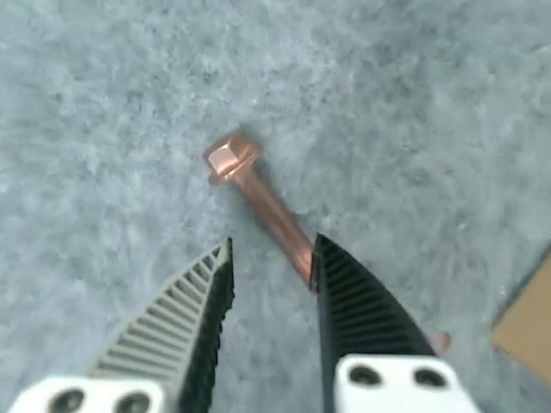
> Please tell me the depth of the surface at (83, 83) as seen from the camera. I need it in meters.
0.120 meters
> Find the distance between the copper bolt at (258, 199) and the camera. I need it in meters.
0.135 meters
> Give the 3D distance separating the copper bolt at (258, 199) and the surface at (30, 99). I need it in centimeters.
7.7 centimeters
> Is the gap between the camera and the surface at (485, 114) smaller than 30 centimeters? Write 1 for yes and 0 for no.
1
